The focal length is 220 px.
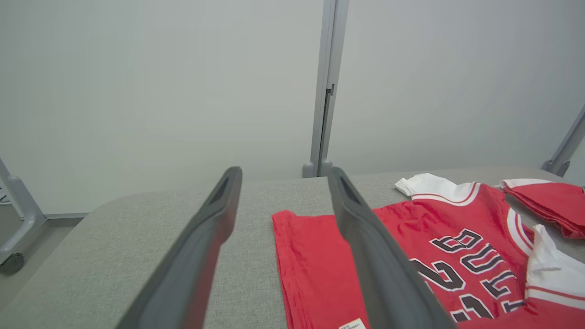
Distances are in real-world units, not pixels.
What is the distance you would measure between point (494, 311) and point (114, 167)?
37.88 inches

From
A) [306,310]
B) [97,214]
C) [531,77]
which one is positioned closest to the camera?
[306,310]

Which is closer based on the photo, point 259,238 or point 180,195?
point 259,238

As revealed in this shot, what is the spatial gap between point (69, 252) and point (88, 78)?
499 millimetres

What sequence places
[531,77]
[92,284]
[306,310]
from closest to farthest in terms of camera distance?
1. [306,310]
2. [92,284]
3. [531,77]

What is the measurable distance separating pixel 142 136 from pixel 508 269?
2.860 ft

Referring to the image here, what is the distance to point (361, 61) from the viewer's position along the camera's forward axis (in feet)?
2.159

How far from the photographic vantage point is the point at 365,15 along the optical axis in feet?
1.964

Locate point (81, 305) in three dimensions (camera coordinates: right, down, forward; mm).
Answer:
(-247, 173, 249)

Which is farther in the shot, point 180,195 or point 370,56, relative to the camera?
point 370,56

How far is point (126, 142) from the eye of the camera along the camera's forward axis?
69.2 cm

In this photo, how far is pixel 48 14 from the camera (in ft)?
1.649

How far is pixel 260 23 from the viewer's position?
0.572 m

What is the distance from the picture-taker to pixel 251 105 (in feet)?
2.215

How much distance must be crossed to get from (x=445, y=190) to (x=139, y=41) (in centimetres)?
79.3

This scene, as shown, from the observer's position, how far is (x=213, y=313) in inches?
9.53

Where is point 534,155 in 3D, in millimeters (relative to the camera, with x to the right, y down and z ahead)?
(1037, -13, 905)

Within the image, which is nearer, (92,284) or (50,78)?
(92,284)

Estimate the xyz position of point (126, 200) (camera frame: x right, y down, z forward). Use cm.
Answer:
(-33.1, 8.5, 44.3)

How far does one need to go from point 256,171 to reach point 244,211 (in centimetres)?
40.3

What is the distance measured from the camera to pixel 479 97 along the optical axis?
2.481ft

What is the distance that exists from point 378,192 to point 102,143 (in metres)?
0.807

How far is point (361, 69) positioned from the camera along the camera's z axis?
669 millimetres
